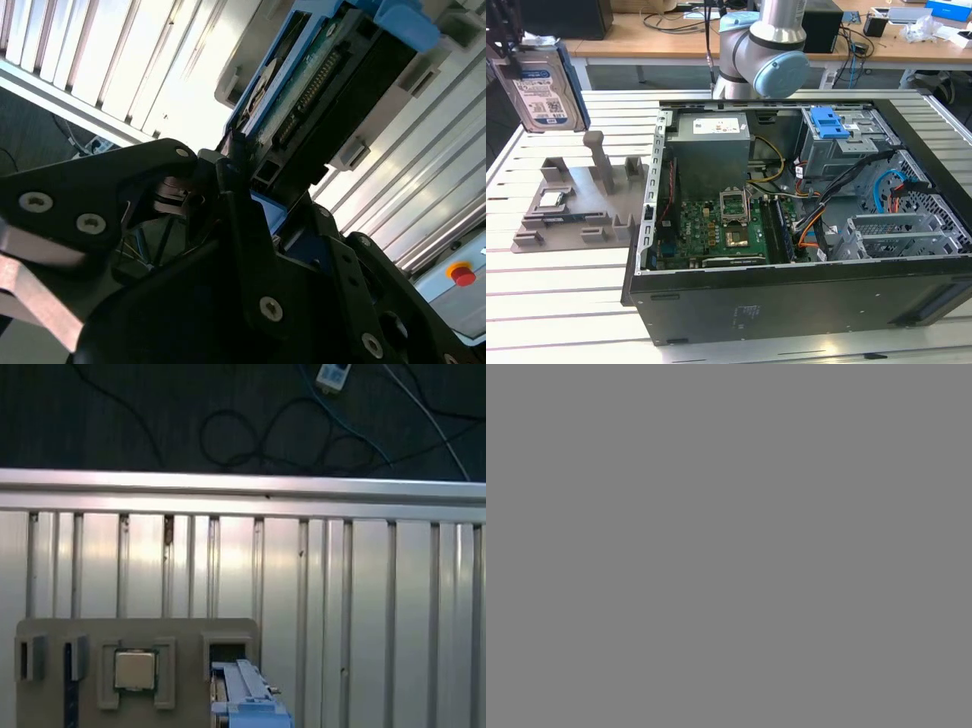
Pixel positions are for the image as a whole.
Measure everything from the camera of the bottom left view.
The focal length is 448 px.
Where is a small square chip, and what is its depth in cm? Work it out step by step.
Position in the image: (134, 670)
Opposite edges: (114, 670), (156, 670)
Apparent size = 156 - 114 = 42 px
Actual size ≈ 3.5 cm
Distance from the camera = focal length · actual size / apparent size = 448 · 3.5 / 42 = 37.3 cm
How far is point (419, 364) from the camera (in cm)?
126.0
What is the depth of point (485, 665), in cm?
39.9
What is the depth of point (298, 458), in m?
1.241
